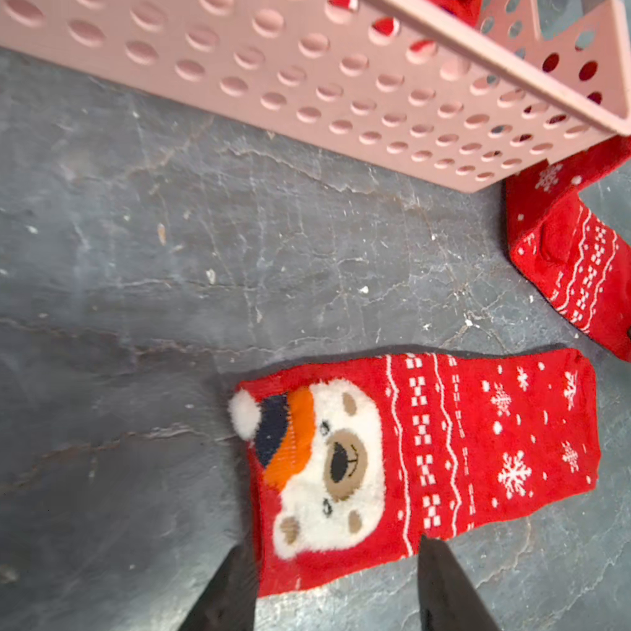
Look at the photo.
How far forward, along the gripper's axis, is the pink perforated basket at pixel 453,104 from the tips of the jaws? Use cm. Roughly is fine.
12
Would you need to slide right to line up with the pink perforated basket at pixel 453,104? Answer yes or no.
yes
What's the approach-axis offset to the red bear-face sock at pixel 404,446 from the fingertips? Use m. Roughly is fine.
0.08
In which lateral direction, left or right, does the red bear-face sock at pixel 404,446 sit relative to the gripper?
right
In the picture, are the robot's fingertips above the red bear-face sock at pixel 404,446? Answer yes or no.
no
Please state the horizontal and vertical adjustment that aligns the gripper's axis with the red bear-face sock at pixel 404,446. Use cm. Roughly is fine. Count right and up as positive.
[3, -4]
